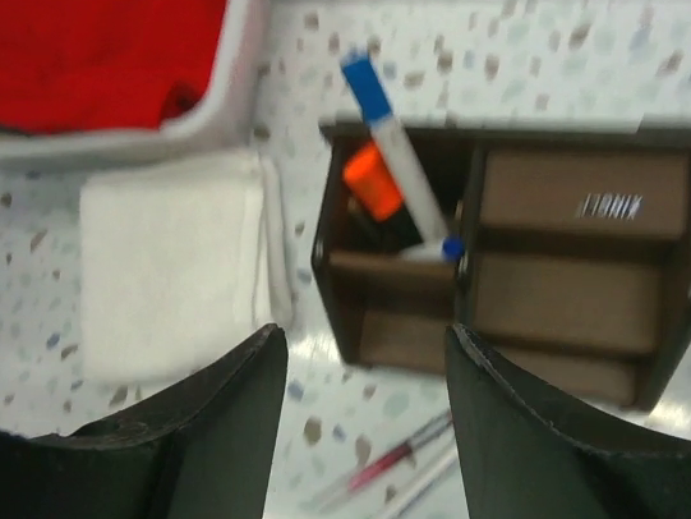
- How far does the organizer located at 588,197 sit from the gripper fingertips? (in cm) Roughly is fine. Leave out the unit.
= 15
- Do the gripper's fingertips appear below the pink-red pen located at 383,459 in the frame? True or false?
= false
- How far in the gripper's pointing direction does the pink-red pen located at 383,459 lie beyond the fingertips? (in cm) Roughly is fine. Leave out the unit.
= 4
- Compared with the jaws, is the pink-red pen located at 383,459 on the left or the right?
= right
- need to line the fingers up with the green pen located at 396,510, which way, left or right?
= right
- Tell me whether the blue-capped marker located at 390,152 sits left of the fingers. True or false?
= false
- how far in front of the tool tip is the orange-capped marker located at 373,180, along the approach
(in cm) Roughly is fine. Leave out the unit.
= 13
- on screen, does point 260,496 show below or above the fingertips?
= below
